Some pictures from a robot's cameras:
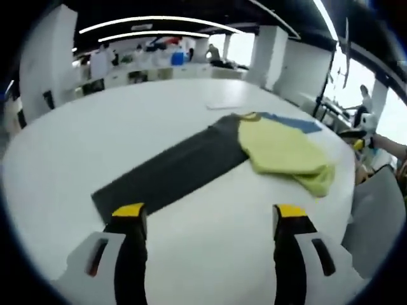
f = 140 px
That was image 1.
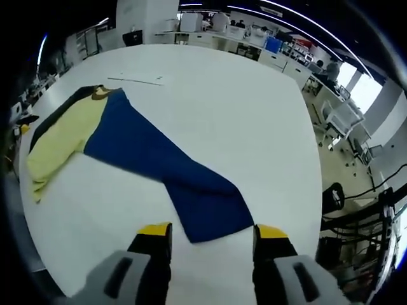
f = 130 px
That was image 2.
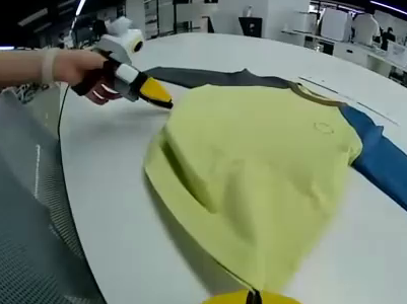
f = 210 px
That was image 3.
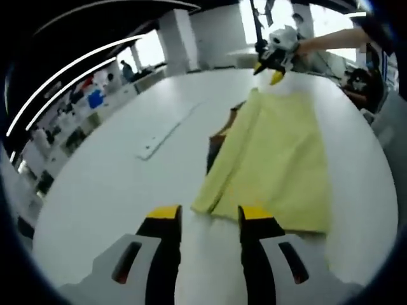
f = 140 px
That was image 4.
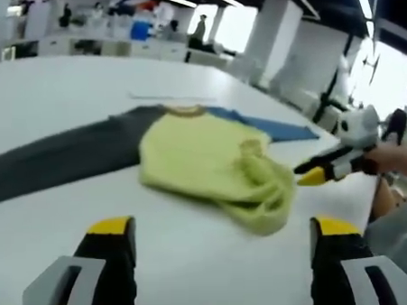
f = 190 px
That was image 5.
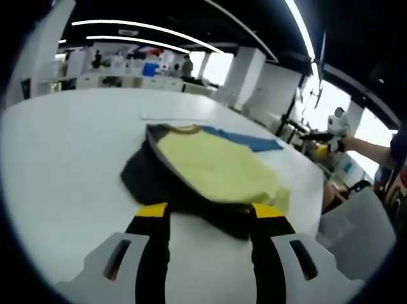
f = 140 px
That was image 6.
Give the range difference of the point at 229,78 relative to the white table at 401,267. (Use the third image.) 38.1 cm
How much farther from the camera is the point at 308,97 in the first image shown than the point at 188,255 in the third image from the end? 164.9 cm
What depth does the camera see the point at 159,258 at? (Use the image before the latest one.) 16.6 cm
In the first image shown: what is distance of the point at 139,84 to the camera 80.5 cm
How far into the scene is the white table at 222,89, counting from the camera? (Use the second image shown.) 32.3 cm
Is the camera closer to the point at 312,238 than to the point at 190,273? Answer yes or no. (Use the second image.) no
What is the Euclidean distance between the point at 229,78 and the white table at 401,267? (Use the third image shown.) 49.1 cm
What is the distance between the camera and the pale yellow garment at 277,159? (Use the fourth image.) 19.0 cm
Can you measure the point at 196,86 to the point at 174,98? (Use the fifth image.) 21.6 cm
